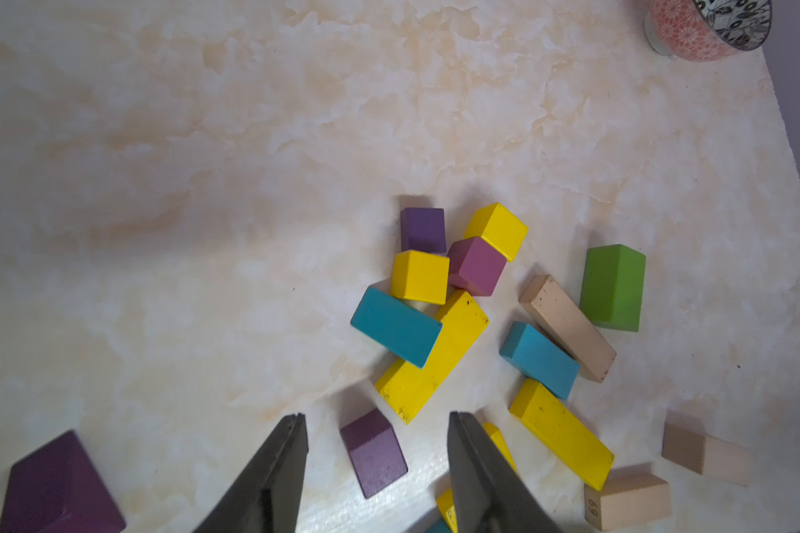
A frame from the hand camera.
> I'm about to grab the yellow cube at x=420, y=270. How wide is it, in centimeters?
3.6 cm, roughly.
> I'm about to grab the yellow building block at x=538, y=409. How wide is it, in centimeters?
It measures about 3.1 cm.
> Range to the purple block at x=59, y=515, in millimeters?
144 mm or so.
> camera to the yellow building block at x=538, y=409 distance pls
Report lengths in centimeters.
The yellow building block at x=538, y=409 sits about 23.9 cm away.
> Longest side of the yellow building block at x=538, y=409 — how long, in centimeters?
It measures roughly 9.4 cm.
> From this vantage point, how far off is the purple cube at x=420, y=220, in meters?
0.227 m or so.
